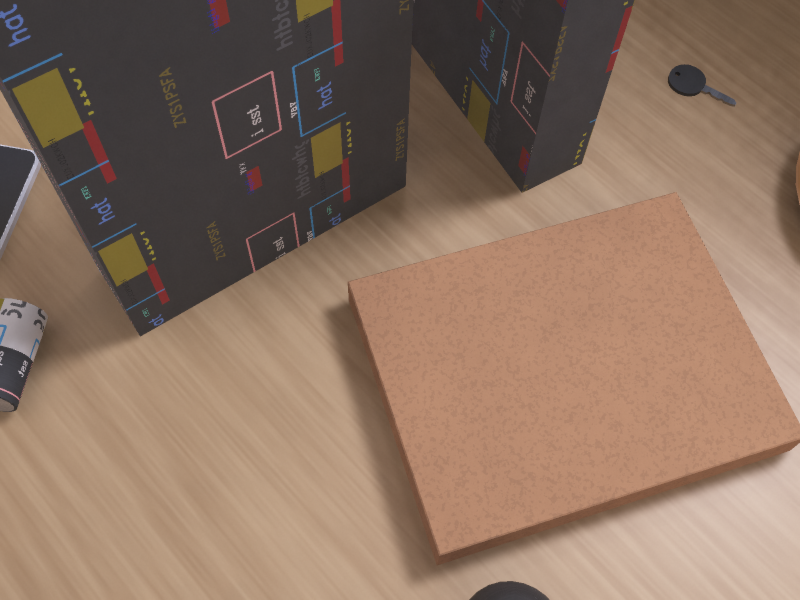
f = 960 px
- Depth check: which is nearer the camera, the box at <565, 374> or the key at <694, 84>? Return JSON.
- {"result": "box"}
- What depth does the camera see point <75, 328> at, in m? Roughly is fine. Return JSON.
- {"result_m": 0.60}
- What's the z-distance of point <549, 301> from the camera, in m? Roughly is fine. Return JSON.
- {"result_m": 0.59}
